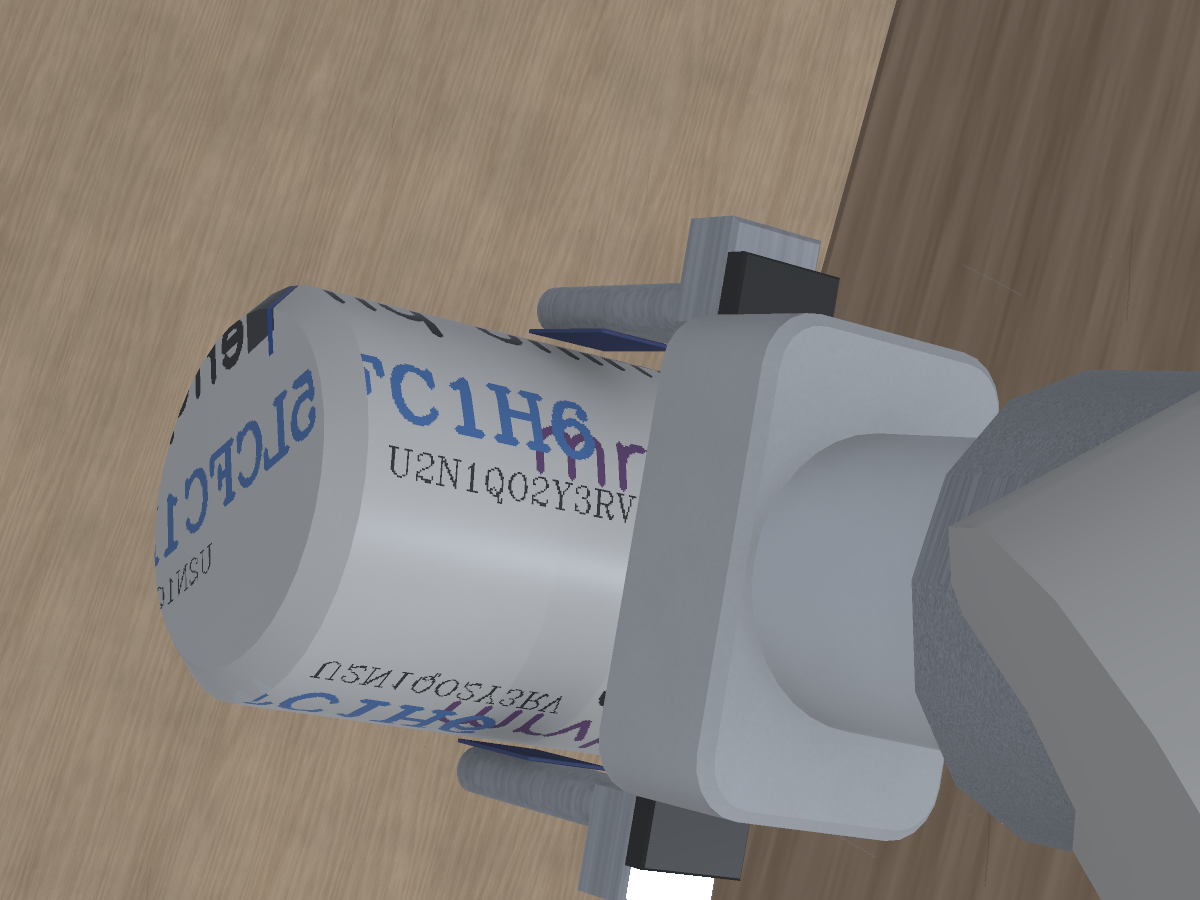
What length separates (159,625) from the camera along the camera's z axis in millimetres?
1621

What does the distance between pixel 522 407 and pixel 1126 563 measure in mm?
215

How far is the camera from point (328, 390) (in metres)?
0.476

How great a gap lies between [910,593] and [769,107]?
132.0 cm

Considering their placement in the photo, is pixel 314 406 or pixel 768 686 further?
pixel 314 406

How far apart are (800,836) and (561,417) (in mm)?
363

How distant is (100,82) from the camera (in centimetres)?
170.5

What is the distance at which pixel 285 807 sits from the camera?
1.591 m

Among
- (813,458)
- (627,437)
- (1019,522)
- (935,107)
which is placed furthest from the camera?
(935,107)

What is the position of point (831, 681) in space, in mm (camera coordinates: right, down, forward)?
(37, 37, 407)

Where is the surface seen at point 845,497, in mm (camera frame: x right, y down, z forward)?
(39, 8, 406)

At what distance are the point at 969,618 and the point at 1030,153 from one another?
54.7 centimetres

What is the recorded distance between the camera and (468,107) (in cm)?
168.9

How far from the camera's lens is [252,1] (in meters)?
1.713

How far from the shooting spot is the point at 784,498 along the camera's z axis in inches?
16.47

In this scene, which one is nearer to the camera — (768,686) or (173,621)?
(768,686)

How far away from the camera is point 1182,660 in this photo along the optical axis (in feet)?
0.941
